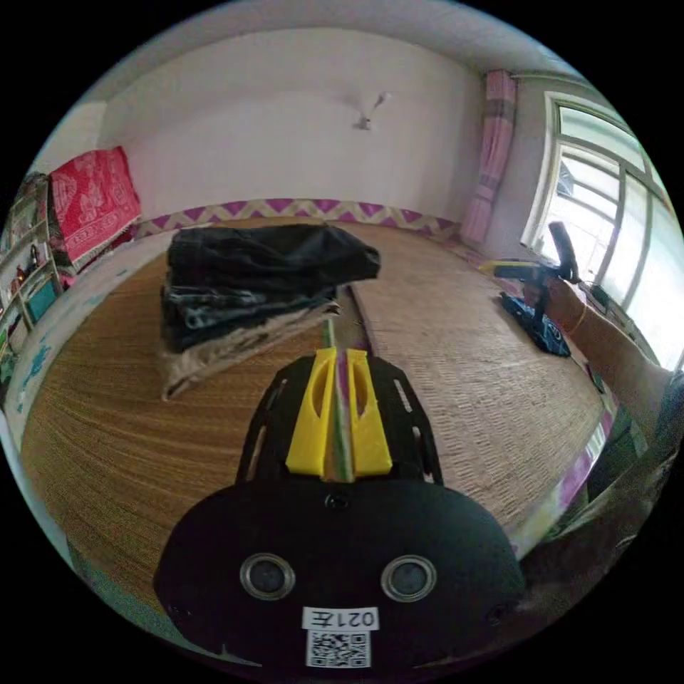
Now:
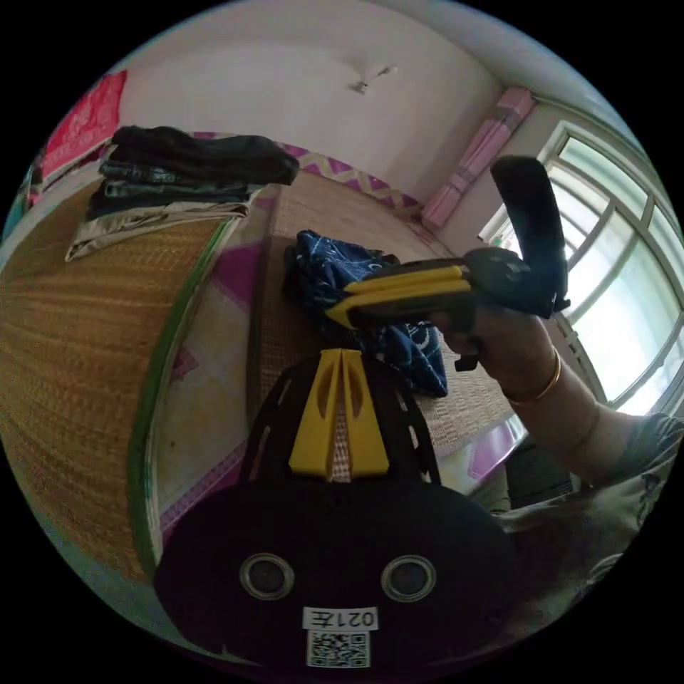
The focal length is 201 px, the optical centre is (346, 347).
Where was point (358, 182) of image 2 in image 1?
[392, 219]
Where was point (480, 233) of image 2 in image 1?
[521, 239]
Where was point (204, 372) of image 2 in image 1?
hidden
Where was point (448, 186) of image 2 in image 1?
[477, 198]
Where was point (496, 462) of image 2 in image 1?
[578, 487]
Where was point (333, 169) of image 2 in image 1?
[367, 213]
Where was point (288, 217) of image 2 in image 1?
[371, 300]
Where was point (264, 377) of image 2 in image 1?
hidden
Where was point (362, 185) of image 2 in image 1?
[397, 221]
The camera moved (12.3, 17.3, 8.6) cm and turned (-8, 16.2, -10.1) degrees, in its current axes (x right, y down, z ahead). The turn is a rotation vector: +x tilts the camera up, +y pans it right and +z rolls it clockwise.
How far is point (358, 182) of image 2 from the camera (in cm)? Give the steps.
In image 1: (392, 219)
Lens distortion: too large to triangulate
Estimated depth ≈ 179.3 cm
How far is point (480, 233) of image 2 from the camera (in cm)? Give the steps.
In image 1: (521, 239)
Lens distortion: too large to triangulate
Estimated depth ≈ 162.8 cm
